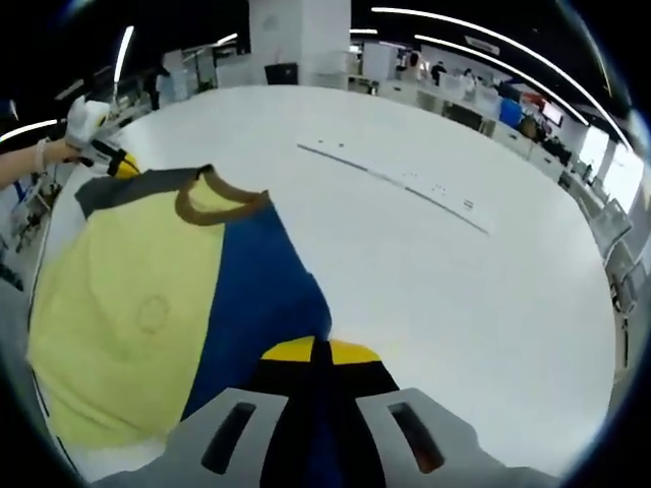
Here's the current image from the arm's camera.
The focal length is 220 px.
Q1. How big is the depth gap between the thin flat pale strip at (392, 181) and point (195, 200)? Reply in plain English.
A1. Approximately 3.6 centimeters.

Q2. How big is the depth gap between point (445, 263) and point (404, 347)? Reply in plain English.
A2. Approximately 4.4 centimeters.

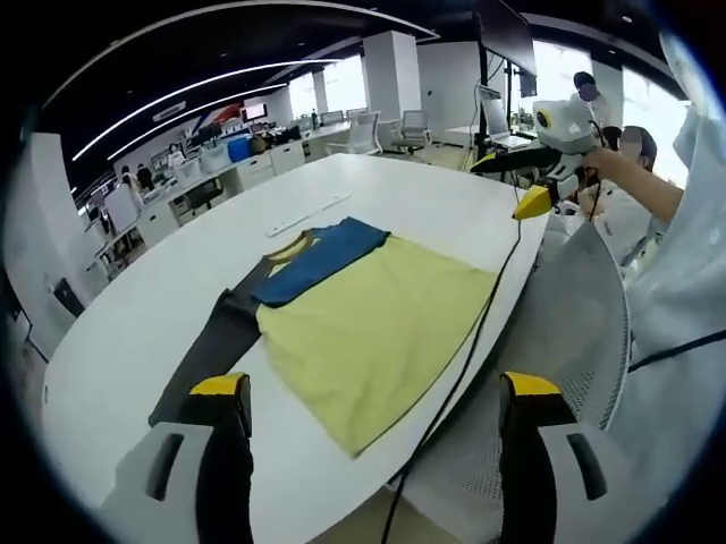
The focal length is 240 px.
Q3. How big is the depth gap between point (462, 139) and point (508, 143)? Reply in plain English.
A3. Approximately 347.1 centimeters.

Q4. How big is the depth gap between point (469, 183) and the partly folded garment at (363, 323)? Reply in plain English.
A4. Approximately 40.7 centimeters.

